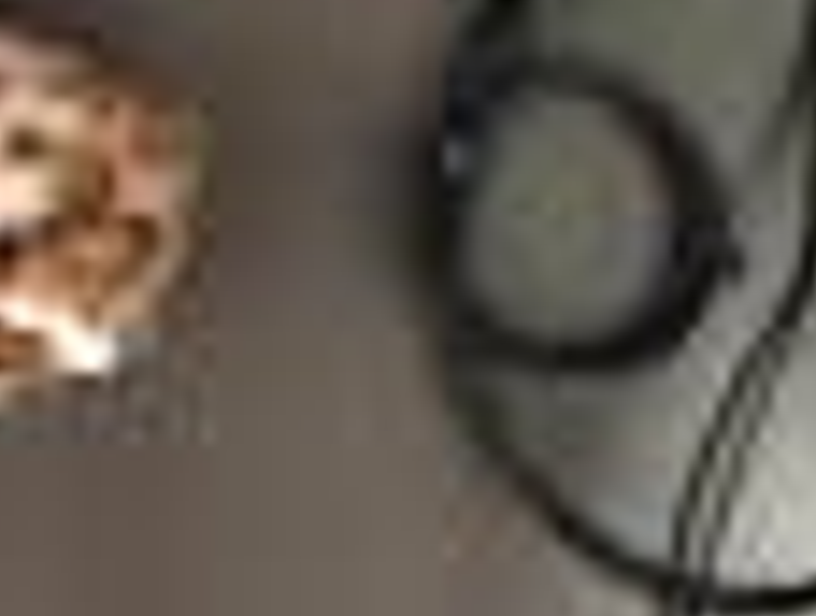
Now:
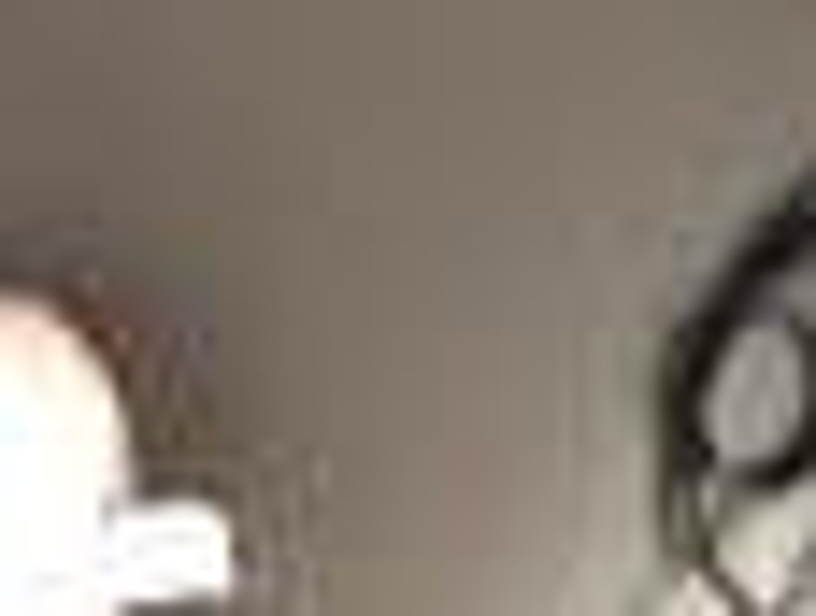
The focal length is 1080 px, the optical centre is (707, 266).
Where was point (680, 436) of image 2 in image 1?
[451, 315]
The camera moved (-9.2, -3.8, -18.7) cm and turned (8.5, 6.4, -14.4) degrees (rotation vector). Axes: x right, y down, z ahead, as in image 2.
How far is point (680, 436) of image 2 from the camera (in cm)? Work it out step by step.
In image 1: (451, 315)
Lens distortion: small
Corrected for the turn = (451, 315) rotated by (-8.5, -6.4, 14.4) degrees = (291, 396)
Shift in x = 291 - 680 = -389 px
Pixels from centre = 291 - 707 = -416 px
Depth = (focal length * move right - pixels from centre * move ahead) / shift = (1080 * (-9.2) - (-416) * (-18.7)) / (-389) = (-9936 - 7779.2) / (-389) = -17715.2 / (-389) = 45.5 cm
